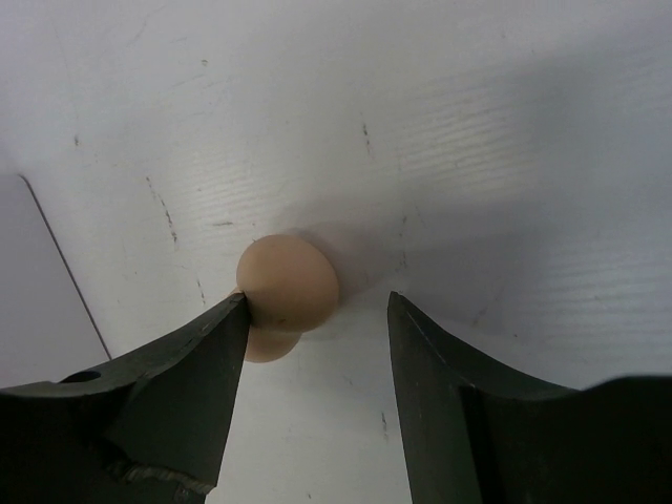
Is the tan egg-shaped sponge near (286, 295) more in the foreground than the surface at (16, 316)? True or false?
true
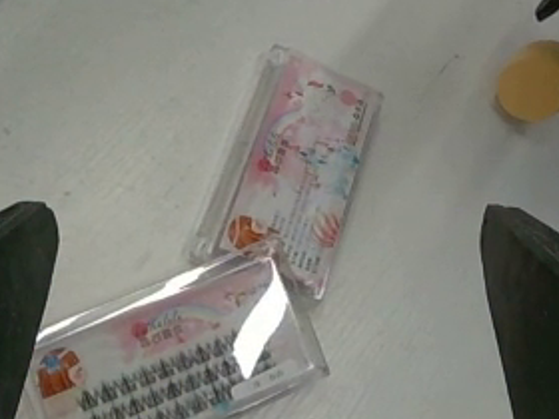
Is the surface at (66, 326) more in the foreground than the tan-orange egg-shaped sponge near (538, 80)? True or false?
true
